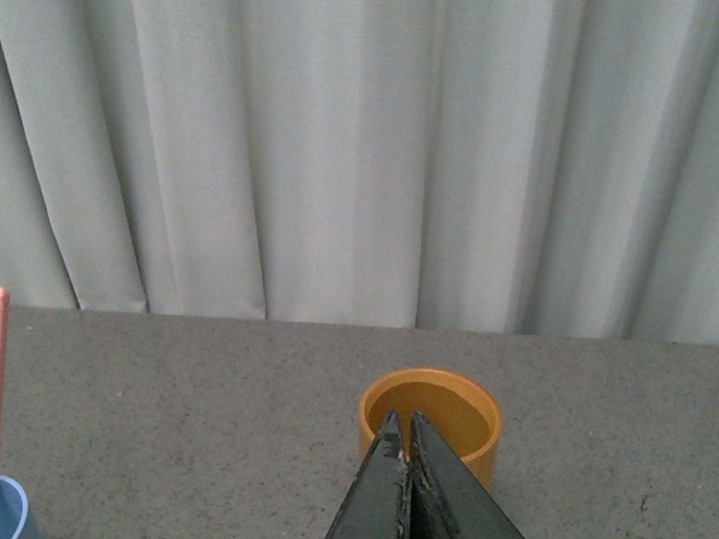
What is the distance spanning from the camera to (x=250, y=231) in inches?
23.69

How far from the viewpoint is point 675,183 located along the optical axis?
1.944 ft

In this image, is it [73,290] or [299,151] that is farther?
[73,290]

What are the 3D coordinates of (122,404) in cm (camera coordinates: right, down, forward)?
(-22.2, 12.7, 51.6)

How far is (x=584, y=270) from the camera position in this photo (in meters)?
0.630

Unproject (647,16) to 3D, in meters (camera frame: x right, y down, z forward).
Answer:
(0.251, -0.221, 0.508)

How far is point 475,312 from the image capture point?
0.644m

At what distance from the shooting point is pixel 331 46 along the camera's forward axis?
20.21 inches

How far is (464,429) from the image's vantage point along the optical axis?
14.33 inches

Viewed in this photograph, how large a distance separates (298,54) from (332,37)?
1.47 inches

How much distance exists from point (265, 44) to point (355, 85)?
0.095 m

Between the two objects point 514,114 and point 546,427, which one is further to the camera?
point 514,114

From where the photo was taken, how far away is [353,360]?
0.580m

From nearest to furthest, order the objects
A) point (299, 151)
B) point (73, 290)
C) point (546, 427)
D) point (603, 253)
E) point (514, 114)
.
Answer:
point (546, 427) → point (514, 114) → point (299, 151) → point (603, 253) → point (73, 290)

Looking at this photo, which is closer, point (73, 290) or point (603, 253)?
point (603, 253)

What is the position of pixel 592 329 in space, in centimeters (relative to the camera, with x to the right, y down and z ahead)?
(26.4, 6.9, 64.4)

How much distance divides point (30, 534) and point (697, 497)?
0.460m

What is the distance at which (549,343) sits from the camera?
61.4 cm

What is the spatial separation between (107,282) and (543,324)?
51.1cm

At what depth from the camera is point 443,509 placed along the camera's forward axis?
73mm

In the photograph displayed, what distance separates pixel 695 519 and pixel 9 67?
0.685m

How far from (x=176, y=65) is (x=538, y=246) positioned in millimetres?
406

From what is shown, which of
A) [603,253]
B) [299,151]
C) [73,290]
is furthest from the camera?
[73,290]
